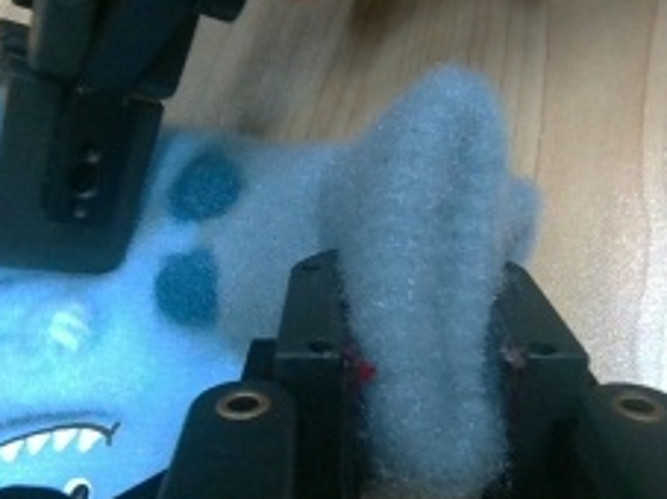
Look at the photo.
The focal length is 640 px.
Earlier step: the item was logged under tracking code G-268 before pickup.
### How far away from the viewer does the point at (236, 435) sit? Report lengths in m.
0.065

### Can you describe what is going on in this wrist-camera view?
A black gripper has its jaws on either side of a raised fold of a fuzzy blue item. The item has darker blue spots and a cartoon mouth with white pointed teeth, and it lies on a light wood-grain surface.

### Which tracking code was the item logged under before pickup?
The item was logged under tracking code G-268.

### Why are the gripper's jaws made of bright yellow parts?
They aren't yellow; the gripper's jaws are black.

### Which is the more distant of the point at (257, 10) and the toy at pixel (427, 271)?
point at (257, 10)

### What distance is the point at (271, 19) from the camera at? Report lengths in m.
0.165

### How far from the point at (271, 19) is the toy at pixel (427, 271)? Report lengths in m.
0.104

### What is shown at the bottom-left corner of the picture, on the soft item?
A cartoon mouth with pointed teeth

